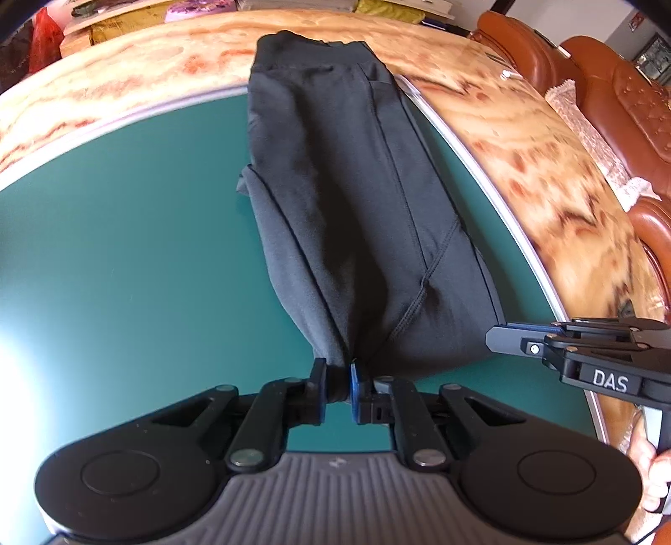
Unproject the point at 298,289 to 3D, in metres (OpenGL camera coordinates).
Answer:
(-0.022, 0.001, -0.169)

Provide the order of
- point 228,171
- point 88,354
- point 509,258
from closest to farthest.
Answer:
point 88,354
point 228,171
point 509,258

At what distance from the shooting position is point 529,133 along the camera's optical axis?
1.381 feet

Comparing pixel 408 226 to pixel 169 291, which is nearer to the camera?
pixel 169 291

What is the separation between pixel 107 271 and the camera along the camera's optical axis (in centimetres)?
16.2

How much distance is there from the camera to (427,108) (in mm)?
311

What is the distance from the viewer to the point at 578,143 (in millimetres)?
523

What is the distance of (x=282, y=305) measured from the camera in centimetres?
18.9

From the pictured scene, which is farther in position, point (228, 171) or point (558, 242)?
point (558, 242)

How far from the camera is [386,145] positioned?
241 millimetres

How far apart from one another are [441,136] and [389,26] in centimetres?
38.3

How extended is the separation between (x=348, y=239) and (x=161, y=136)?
0.184 m

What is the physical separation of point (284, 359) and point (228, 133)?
0.188m

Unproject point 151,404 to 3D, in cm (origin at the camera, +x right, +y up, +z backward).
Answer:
(-10.8, -6.4, -14.7)

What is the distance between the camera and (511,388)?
0.700ft

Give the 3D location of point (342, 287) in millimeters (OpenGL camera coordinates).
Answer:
(2, 2, -175)

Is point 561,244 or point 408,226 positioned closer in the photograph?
point 408,226

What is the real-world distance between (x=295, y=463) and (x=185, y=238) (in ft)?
0.565

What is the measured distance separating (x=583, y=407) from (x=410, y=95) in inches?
15.86

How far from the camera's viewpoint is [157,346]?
0.521ft

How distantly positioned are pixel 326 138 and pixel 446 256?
130 mm

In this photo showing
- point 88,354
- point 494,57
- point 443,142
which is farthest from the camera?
point 494,57

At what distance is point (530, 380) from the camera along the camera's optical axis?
0.730 feet
